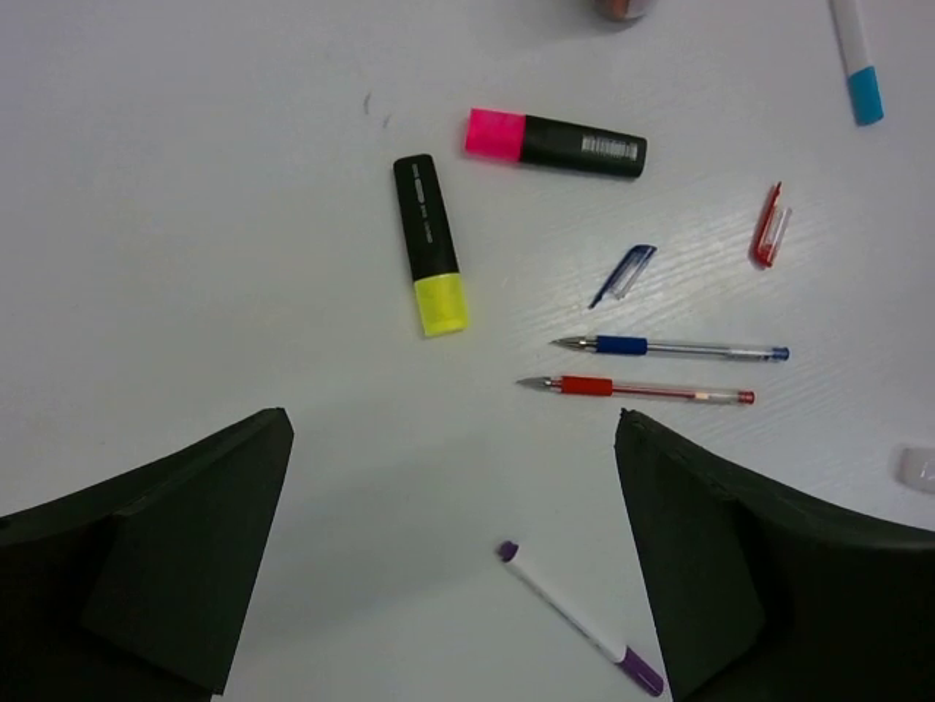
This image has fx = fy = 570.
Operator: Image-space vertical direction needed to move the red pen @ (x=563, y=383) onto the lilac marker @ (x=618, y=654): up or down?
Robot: down
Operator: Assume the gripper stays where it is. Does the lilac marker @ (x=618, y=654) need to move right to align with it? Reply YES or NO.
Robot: NO.
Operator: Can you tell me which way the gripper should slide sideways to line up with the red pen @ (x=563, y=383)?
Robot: right
